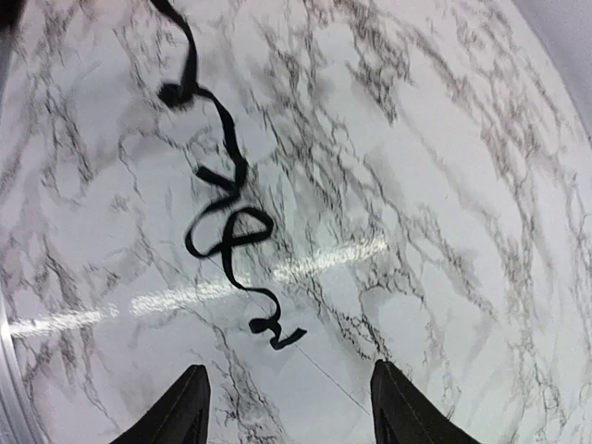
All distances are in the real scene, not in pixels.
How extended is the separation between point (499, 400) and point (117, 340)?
340mm

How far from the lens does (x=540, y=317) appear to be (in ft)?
0.786

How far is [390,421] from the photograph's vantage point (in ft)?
0.260

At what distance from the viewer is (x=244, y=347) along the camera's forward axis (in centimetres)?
21.7

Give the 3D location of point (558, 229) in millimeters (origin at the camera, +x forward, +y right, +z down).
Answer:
(259, 291, 11)

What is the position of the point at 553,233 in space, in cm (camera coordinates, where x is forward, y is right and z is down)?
(25.7, 28.1, 1.5)

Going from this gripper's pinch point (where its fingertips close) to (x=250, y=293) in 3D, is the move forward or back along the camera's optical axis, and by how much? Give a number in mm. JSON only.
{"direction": "forward", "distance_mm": 131}

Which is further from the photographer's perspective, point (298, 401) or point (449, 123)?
point (449, 123)

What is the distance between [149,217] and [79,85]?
6.34 inches

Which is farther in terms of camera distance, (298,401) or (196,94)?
(196,94)

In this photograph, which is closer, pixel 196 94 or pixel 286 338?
pixel 286 338

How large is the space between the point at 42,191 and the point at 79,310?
110mm

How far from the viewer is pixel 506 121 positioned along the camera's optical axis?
0.275 m

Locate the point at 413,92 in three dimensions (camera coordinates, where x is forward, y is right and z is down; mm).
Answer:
(269, 118, -119)

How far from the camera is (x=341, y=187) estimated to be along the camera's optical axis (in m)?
0.245

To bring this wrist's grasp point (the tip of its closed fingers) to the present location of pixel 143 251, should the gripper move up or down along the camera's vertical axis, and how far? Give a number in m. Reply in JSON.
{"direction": "up", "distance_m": 0.028}

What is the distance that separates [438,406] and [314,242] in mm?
179

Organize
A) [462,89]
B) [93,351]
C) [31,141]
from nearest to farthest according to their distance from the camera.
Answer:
[93,351] < [31,141] < [462,89]

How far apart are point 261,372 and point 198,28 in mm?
309

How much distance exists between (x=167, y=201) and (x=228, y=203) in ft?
0.155

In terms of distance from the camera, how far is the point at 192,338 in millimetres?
215

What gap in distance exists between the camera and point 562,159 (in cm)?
27.7

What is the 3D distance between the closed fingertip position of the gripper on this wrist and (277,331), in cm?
13.1

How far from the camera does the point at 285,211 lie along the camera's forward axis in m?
0.238

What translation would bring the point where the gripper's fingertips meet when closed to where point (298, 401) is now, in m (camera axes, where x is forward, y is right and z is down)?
(0.119, 0.006, 0.085)

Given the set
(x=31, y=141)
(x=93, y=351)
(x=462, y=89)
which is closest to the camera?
(x=93, y=351)

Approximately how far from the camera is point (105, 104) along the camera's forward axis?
242mm
